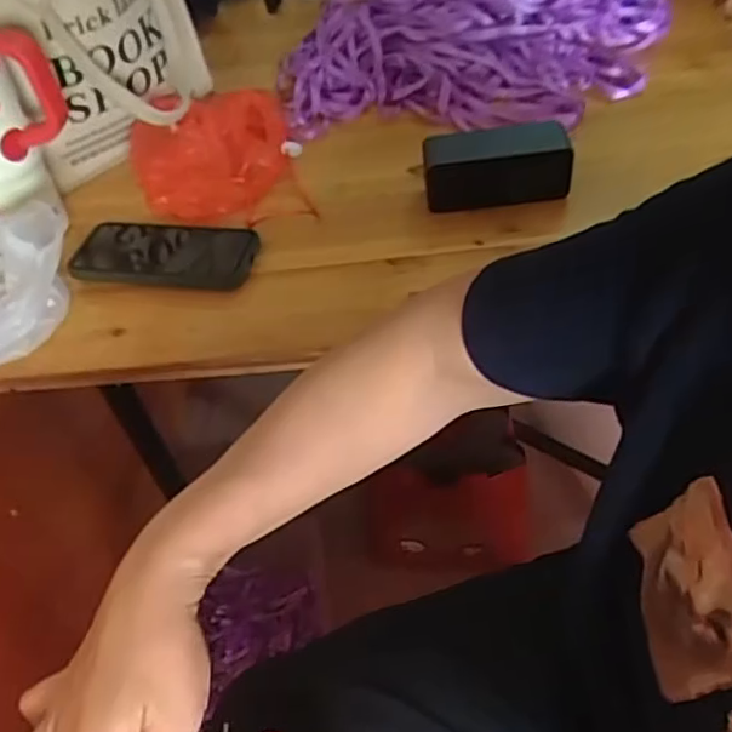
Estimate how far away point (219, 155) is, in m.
0.71
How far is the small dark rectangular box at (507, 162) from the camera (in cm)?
66.5
